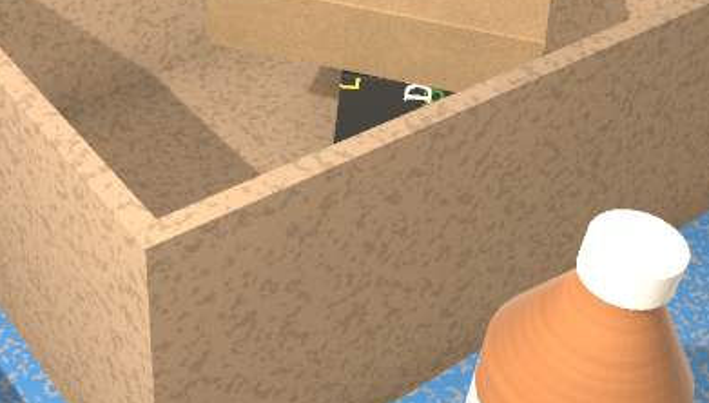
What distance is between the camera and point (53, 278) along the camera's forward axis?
0.378 meters

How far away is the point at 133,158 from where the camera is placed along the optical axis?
22.56 inches

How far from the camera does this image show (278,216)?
1.041 feet

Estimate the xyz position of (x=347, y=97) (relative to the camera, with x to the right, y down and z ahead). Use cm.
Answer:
(-0.4, -5.3, 50.1)

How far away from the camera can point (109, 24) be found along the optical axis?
1.943 ft

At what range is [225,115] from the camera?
0.614m

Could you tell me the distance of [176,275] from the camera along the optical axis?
0.300 meters

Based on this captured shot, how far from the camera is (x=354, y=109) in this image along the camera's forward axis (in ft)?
1.660

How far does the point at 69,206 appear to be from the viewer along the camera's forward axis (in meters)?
0.326

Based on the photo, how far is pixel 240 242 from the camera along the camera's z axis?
0.312 metres
